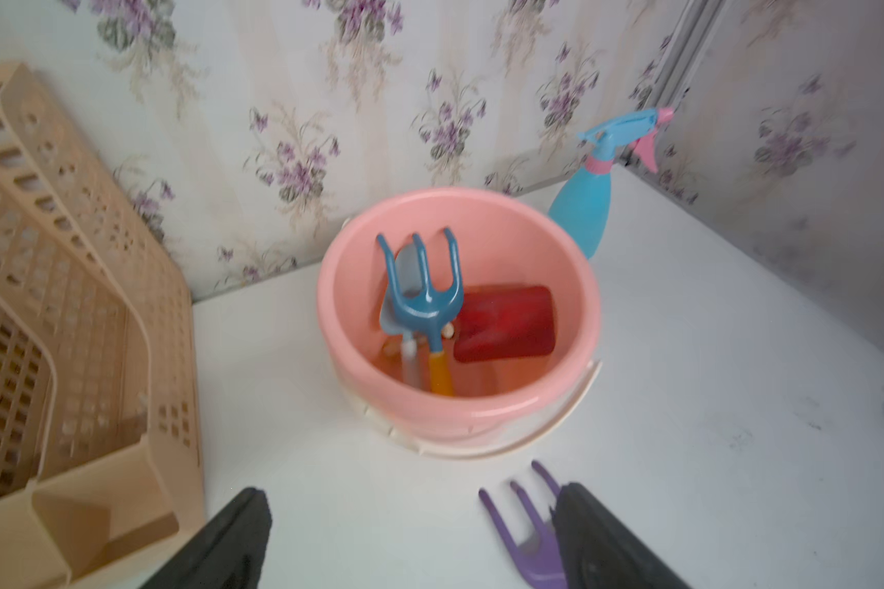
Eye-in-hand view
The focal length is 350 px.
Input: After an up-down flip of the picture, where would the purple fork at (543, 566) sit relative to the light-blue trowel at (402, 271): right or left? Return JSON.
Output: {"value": "right"}
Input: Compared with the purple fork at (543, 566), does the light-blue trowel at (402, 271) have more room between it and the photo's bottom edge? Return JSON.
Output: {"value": "yes"}
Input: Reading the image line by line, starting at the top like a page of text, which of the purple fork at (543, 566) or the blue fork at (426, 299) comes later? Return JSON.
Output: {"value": "the purple fork"}
